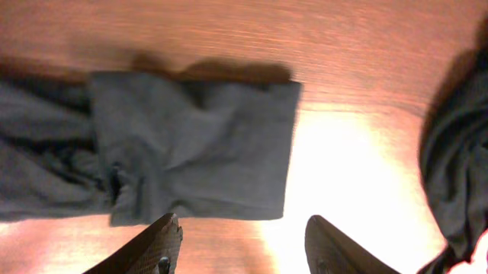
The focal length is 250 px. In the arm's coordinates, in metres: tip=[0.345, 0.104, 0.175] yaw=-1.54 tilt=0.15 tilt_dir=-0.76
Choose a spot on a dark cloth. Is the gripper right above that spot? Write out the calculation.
Dark cloth: at (134, 145)
Where the gripper would land: (225, 121)
Error right in the picture ≈ -0.088 m
Error up in the picture ≈ -0.020 m
Picture right, in the arm's axes = (cos(yaw), sin(yaw)) = (cos(-1.54), sin(-1.54)) = (0.031, -1.000)
Picture up, in the arm's axes = (-sin(yaw), cos(yaw)) = (1.000, 0.031)
Move = error right · picture right + error up · picture up = -0.088 · (0.031, -1.000) + (-0.020) · (1.000, 0.031) = (-0.023, 0.087) m
Target = tip + move = (0.345, 0.104) + (-0.023, 0.087) = (0.322, 0.191) m
Distance to move = √((-0.023)² + 0.087²) = 0.090 m
Lined up (within 0.02 m)? 0.090 ≥ 0.02, so no
